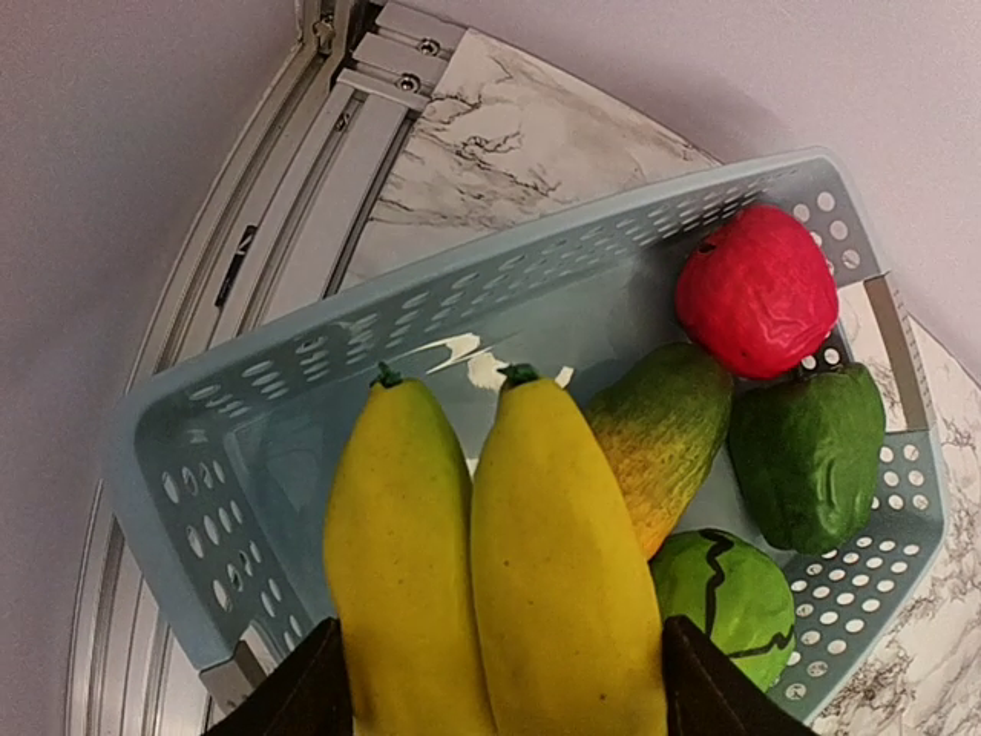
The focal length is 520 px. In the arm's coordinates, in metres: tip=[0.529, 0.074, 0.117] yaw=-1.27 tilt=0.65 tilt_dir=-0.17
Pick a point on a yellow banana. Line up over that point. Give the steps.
Yellow banana: pixel (396, 535)
Where the gripper would land: (505, 647)
Error right in the image: about -0.022 m
Error up in the image: about 0.025 m
Image right, in the arm's axes = (cos(yaw), sin(yaw)) = (cos(-1.27), sin(-1.27)) = (0.296, -0.955)
Image up, in the arm's axes = (-sin(yaw), cos(yaw)) = (0.955, 0.296)
Move = error right * image right + error up * image up = -0.022 * (0.296, -0.955) + 0.025 * (0.955, 0.296) = (0.017, 0.028) m
Target = tip + move = (0.529, 0.074) + (0.017, 0.028) = (0.546, 0.102) m
Length of the move = sqrt(0.017^2 + 0.028^2) = 0.033 m
Lined up already (within 0.02 m)? 0.033 >= 0.02, so no
